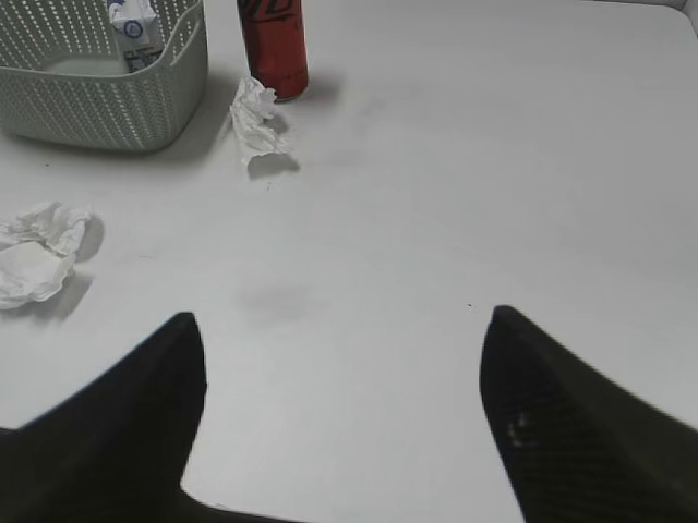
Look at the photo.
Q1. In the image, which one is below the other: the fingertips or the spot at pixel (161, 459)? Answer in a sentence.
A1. The spot at pixel (161, 459) appears below the fingertips in the image.

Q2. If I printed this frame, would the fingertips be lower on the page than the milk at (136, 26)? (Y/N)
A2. Y.

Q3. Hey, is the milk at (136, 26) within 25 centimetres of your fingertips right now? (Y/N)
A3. N

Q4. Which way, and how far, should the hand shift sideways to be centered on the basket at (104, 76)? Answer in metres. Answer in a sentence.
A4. With respect to the gripper tips, the lateral displacement of the basket at (104, 76) is 0.180 metres to the left.

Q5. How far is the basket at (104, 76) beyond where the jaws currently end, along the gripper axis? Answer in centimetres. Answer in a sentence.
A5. Only counting the approach direction, the basket at (104, 76) is forward of the fingertip plane by 33.5 centimetres.

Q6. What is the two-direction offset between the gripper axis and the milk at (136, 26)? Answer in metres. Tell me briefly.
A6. Move 0.171 metres to the left and 0.050 metres up.

